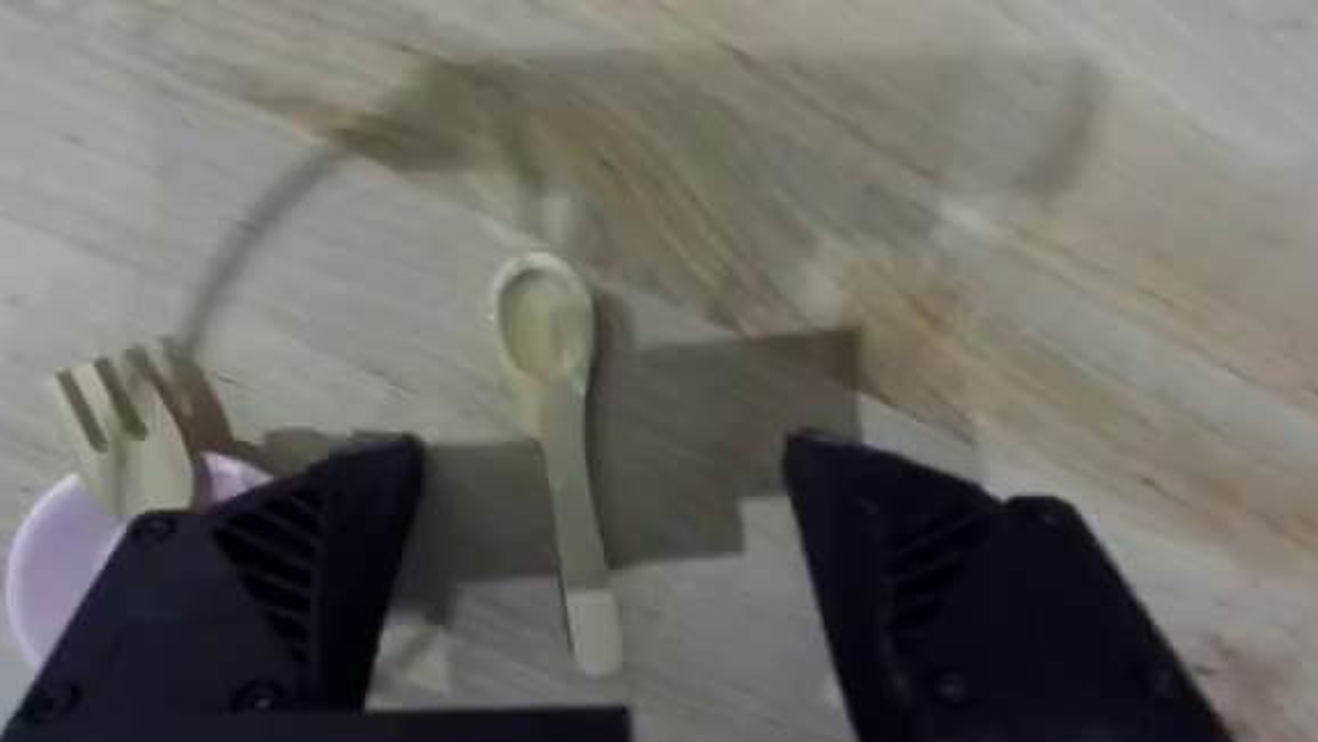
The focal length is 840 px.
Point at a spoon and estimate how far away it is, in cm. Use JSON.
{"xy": [556, 437], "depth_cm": 20.6}
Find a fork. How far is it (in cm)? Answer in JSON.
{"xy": [141, 426], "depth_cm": 18.3}
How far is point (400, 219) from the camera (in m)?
0.19
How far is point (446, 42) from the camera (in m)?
0.18
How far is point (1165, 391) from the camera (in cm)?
22.0
